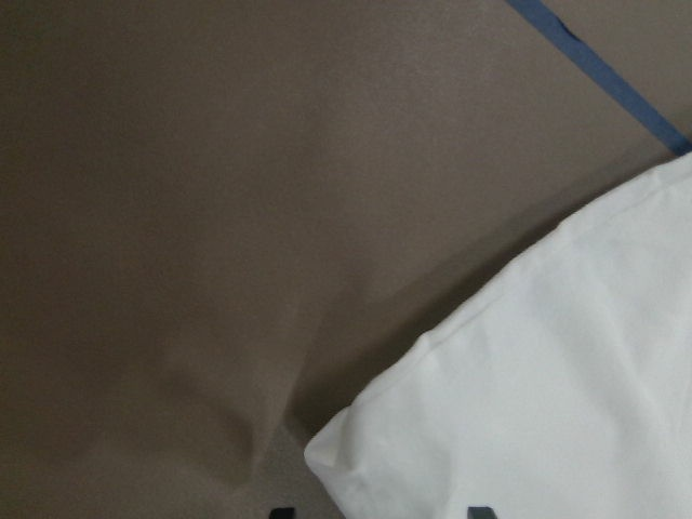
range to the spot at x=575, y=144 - 0.206 m.
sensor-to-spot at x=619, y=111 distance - 0.215 m.
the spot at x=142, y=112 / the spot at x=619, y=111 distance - 0.190 m.
